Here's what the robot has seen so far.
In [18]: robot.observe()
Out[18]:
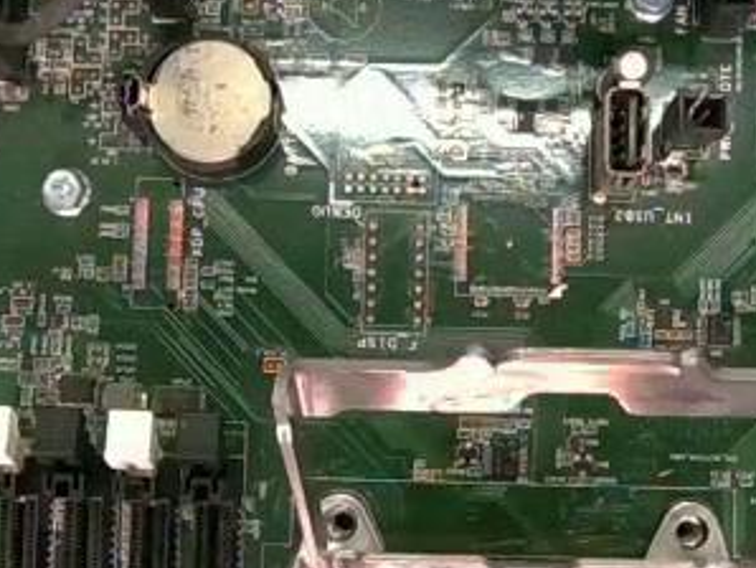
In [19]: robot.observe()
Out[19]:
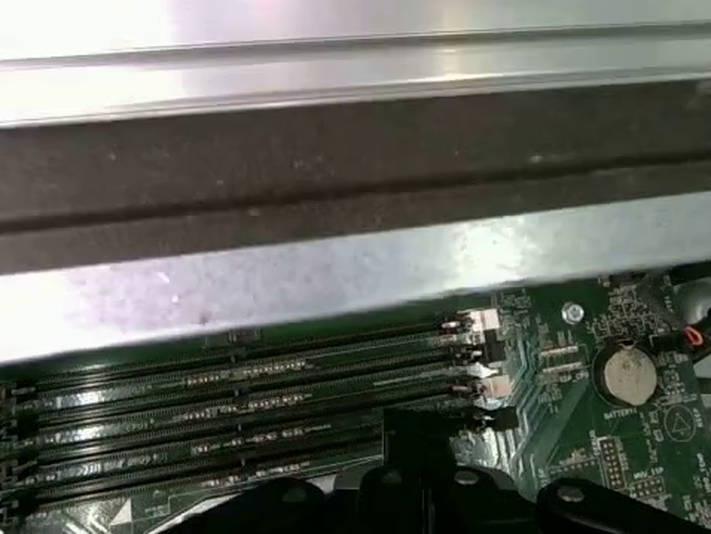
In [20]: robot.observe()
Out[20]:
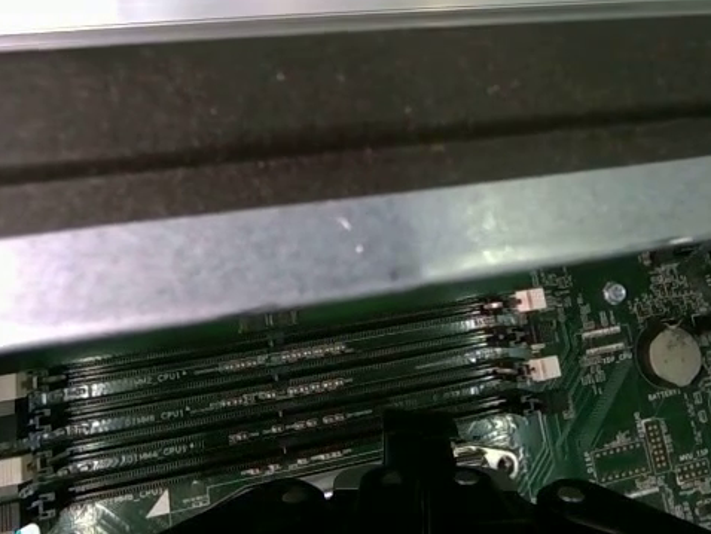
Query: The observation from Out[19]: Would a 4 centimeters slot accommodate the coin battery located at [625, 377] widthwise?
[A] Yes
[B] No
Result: A
